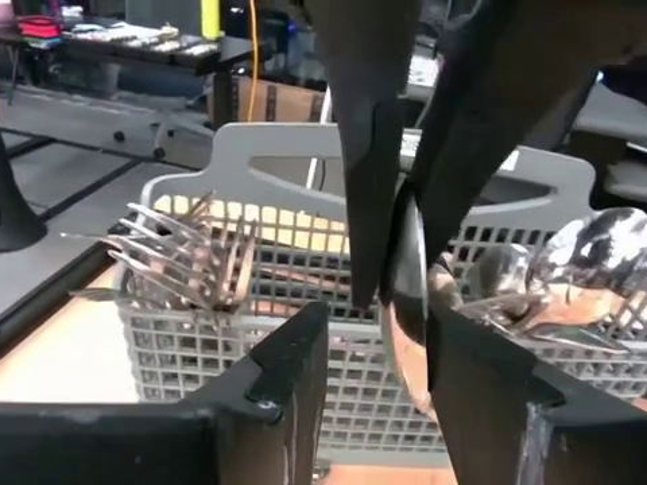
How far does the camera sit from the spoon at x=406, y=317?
0.099 m or so.

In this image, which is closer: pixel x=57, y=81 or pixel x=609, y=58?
That would be pixel x=609, y=58.

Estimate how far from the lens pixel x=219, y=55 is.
Approximately 1.611 m.

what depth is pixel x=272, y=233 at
Pixel x=272, y=233 sits about 0.297 m away.

